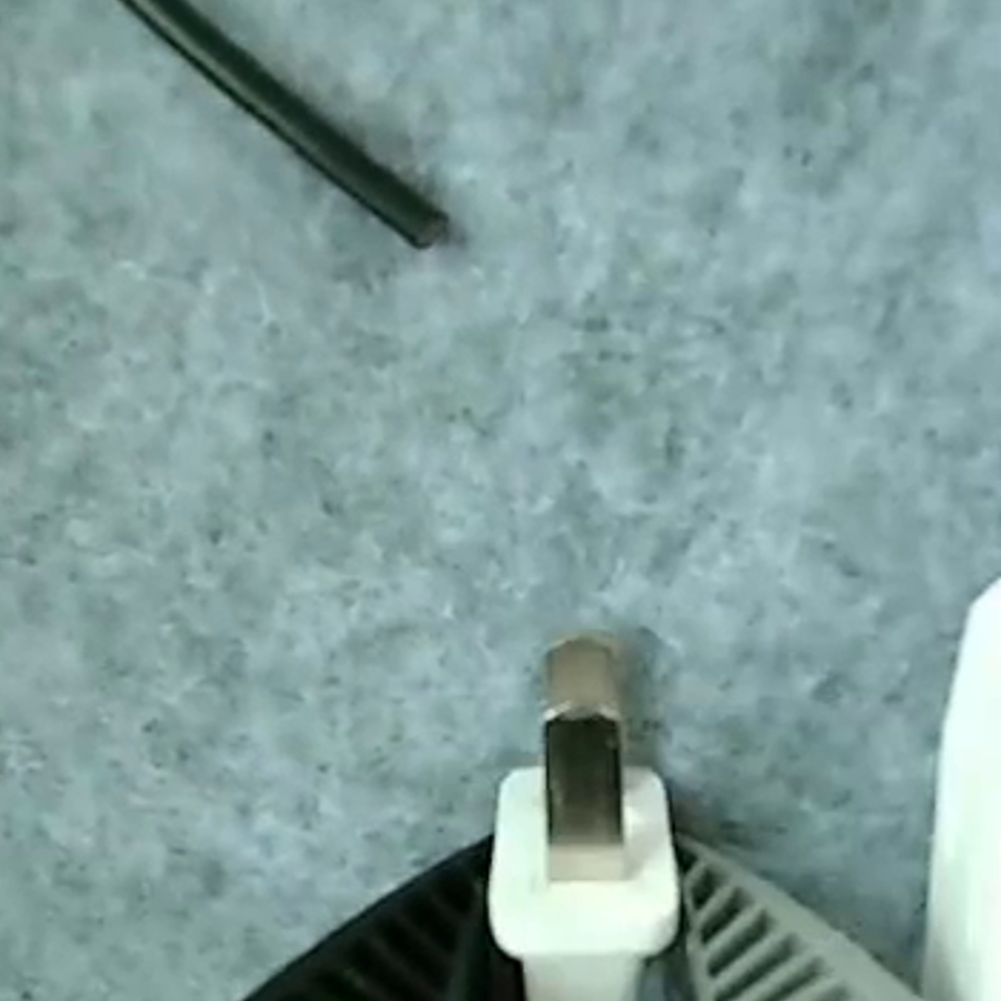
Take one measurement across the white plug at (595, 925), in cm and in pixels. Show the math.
Actual span ≈ 1.5 cm
Endpoints: (490, 925), (676, 925)
Span in pixels = 676 − 490 = 186 px
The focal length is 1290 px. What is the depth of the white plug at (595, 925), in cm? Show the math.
Distance from the camera = focal length × actual span ÷ span in pixels = 1290 × 1.5 ÷ 186 = 10.4 cm
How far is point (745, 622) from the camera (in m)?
0.11
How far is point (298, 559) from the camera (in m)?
0.11
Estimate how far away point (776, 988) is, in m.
0.10
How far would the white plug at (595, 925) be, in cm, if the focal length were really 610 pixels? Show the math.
Distance from the camera = focal length × actual span ÷ span in pixels = 610 × 1.5 ÷ 186 = 4.9 cm
